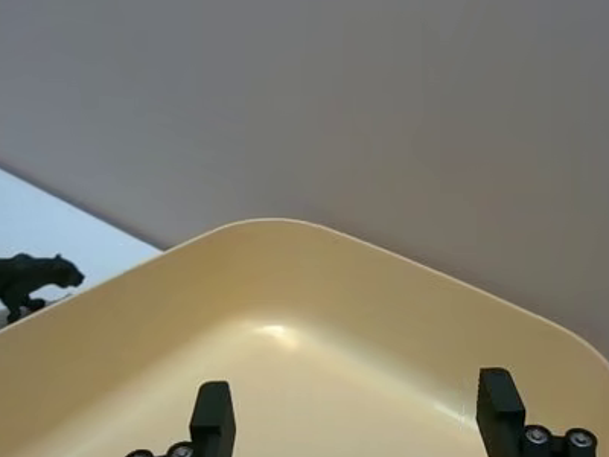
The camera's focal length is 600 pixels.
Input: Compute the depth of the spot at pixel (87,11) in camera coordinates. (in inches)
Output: ~16.9 in.
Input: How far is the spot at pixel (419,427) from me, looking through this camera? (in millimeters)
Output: ~328 mm.
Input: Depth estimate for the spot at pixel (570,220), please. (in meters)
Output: ~0.278 m.
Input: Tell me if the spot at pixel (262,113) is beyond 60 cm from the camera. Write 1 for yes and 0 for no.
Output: 0
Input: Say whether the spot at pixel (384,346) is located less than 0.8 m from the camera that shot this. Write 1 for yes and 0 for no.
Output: 1
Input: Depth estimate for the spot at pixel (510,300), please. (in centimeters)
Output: ~31.6 cm.
